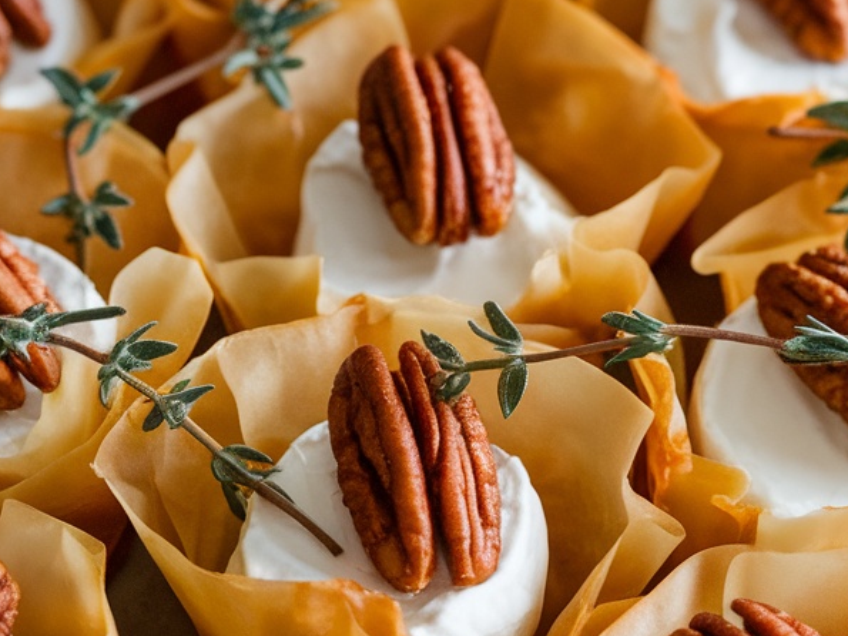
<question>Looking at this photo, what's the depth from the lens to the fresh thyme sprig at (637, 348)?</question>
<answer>Estimated at 33.4 centimetres.</answer>
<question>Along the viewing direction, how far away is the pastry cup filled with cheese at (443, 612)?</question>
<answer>Close to 33.3 centimetres.</answer>
